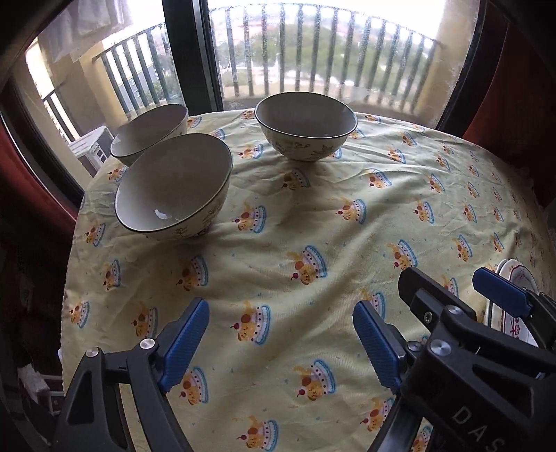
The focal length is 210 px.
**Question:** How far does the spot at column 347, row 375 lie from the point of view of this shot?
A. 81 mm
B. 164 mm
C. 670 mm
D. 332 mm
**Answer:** B

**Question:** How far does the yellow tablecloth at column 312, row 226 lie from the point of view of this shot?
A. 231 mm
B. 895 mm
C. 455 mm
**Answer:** A

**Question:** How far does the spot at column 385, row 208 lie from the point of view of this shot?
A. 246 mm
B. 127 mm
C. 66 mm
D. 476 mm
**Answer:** A

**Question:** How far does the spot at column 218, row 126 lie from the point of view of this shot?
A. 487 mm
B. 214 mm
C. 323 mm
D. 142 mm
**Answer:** C

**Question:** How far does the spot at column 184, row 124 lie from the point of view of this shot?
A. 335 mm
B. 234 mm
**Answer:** B

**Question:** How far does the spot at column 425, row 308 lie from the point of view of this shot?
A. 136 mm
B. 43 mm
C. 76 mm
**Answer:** C

